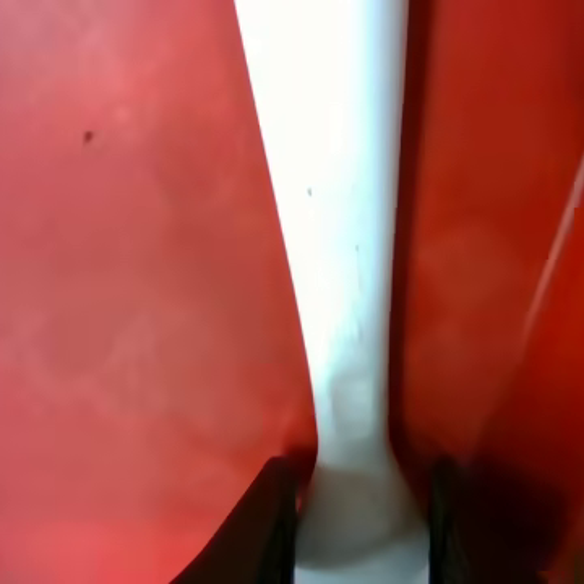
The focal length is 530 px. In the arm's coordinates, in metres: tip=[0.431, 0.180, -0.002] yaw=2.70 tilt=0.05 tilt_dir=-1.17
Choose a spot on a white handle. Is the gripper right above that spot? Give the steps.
White handle: pixel (336, 244)
Spot straight below the gripper: (360, 483)
Error right in the picture ≈ -0.003 m
Error up in the picture ≈ 0.047 m
Picture right, in the arm's axes = (cos(yaw), sin(yaw)) = (cos(2.70), sin(2.70)) = (-0.904, 0.427)
Picture up, in the arm's axes = (-sin(yaw), cos(yaw)) = (-0.427, -0.904)
Move = error right · picture right + error up · picture up = -0.003 · (-0.904, 0.427) + 0.047 · (-0.427, -0.904) = (-0.017, -0.044) m
New position = tip + move = (0.431, 0.180) + (-0.017, -0.044) = (0.414, 0.136) m
Distance to move = √((-0.017)² + (-0.044)²) = 0.047 m
Lined up (within 0.02 m)? 0.047 ≥ 0.02, so no
